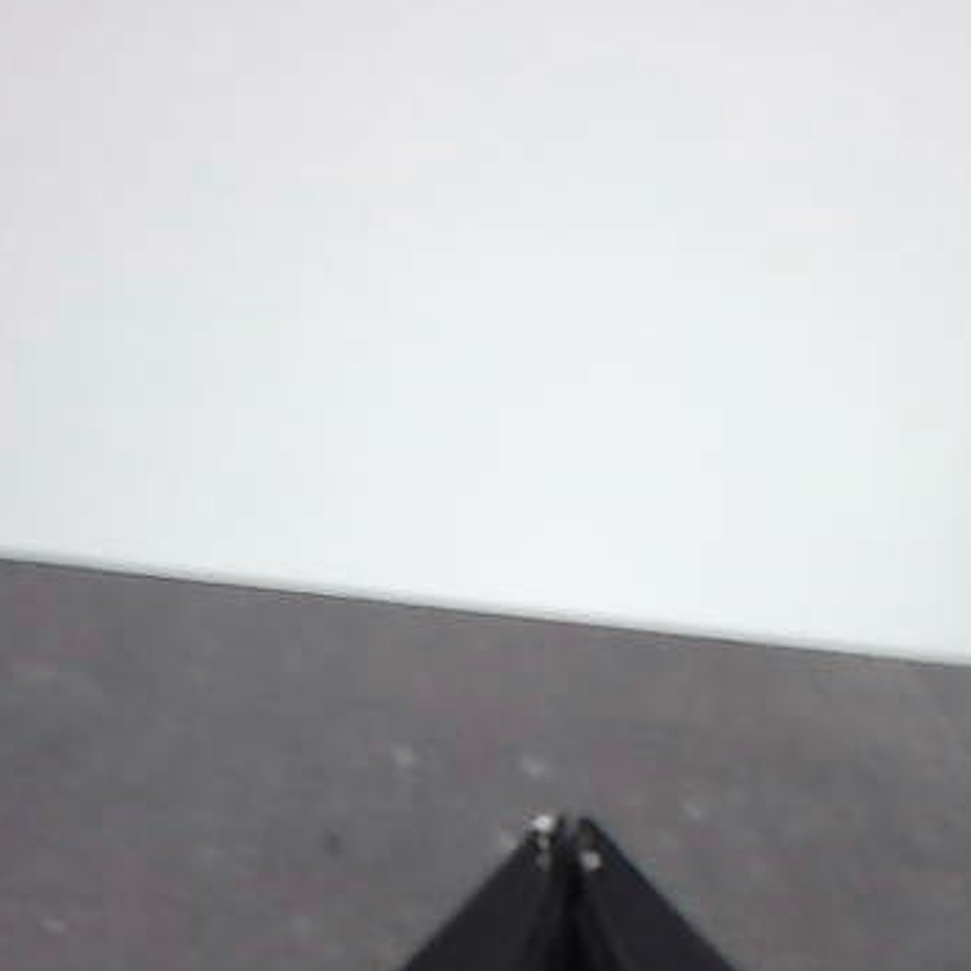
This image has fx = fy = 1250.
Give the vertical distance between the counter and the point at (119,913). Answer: Roughly 0.0 cm
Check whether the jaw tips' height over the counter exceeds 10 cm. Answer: Yes
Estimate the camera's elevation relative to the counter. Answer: Roughly 30.5 cm
